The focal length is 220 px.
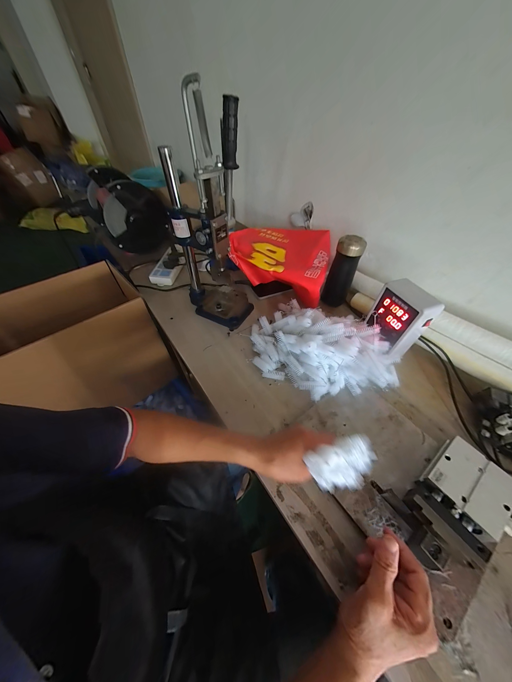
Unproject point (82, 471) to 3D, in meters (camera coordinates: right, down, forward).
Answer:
(-0.202, 0.152, 0.254)

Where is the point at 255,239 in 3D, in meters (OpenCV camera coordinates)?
(-0.002, -0.347, 0.747)

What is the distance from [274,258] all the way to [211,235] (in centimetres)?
25.7

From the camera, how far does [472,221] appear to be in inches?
18.85

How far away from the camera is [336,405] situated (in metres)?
0.466

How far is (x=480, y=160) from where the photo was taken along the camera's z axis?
0.433 m

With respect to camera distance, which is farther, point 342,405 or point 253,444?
point 342,405

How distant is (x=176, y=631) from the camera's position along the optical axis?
0.340 metres

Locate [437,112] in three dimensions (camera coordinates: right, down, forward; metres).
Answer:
(0.397, -0.500, 0.476)

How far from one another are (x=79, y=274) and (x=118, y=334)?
348 millimetres

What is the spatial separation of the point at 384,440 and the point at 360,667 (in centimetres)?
28.3

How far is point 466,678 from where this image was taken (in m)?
0.257

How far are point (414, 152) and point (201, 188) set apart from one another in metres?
0.544

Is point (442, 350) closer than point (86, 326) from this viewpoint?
Yes

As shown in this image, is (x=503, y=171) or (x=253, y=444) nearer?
(x=253, y=444)

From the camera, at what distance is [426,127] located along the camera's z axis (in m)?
0.499

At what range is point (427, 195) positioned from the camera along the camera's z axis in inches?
20.60

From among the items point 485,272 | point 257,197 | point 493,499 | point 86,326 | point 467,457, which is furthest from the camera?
point 257,197

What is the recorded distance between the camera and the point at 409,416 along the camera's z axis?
0.469 metres

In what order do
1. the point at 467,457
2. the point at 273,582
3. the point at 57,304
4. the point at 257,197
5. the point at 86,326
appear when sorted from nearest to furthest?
the point at 467,457, the point at 86,326, the point at 273,582, the point at 57,304, the point at 257,197

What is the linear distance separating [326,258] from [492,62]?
1.442 ft

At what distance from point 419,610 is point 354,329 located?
1.311 ft

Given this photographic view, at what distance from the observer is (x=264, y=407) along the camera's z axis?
477 mm
